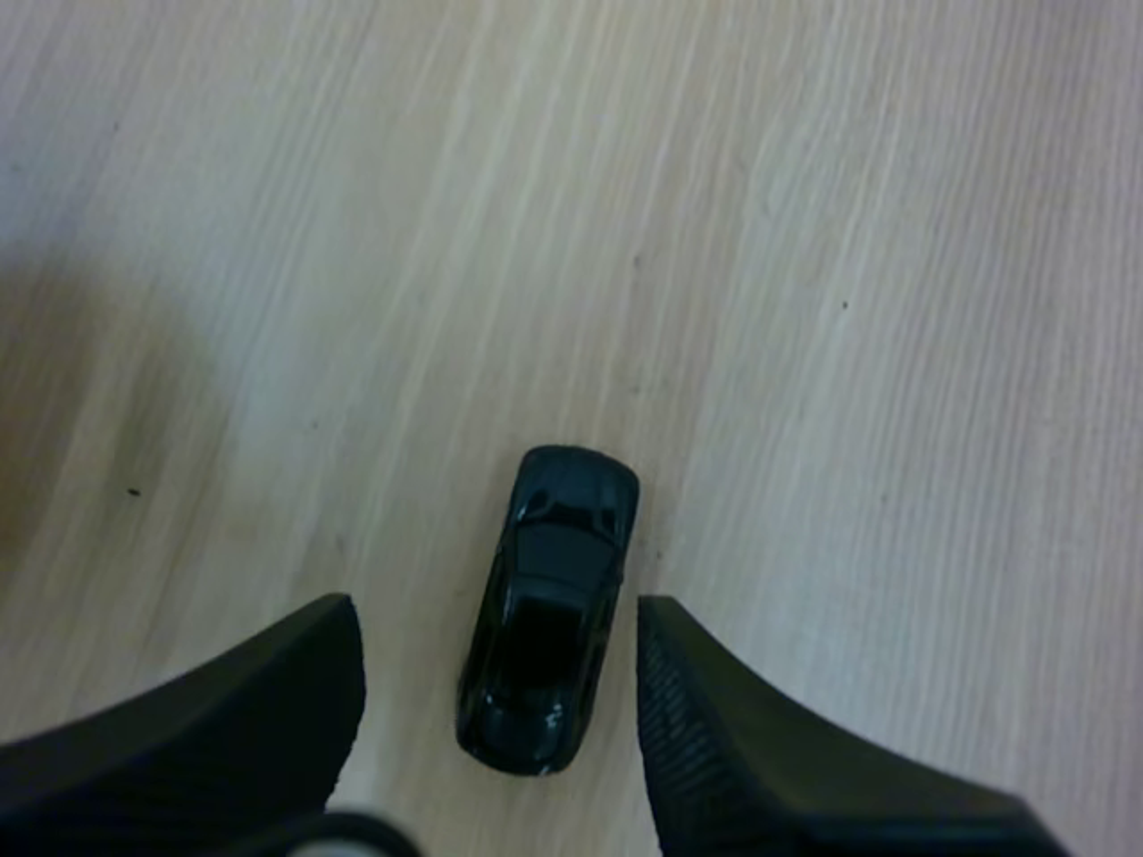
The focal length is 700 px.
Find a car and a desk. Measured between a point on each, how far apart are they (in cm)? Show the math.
Car: pixel (545, 607), depth: about 13.9 cm
Desk: pixel (802, 266), depth: about 17.3 cm
Difference in the image plane: about 9.9 cm
Depth difference = 17.3 - 13.9 = 3.4 cm
Straight-line distance = sqrt(difference in the image plane^2 + depth difference^2) = sqrt(9.9^2 + 3.4^2) = 10.5 cm
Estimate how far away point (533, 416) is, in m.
0.17
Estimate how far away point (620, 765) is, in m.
0.16
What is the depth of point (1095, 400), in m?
0.17
